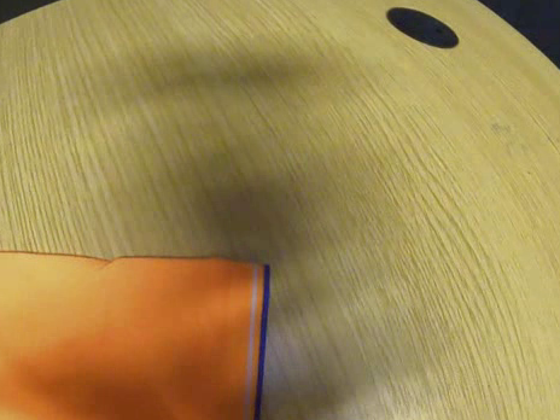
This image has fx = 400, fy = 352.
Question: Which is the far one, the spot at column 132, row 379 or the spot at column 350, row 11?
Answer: The spot at column 350, row 11.

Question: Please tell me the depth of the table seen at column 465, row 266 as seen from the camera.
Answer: ~16.3 centimeters.

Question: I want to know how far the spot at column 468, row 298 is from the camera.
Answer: ~15.6 centimeters.

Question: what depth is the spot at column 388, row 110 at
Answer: ~19.6 centimeters.

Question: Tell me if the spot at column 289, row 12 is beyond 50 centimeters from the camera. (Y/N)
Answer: N.

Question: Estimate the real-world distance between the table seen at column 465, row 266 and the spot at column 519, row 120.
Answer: ~13.3 centimeters.

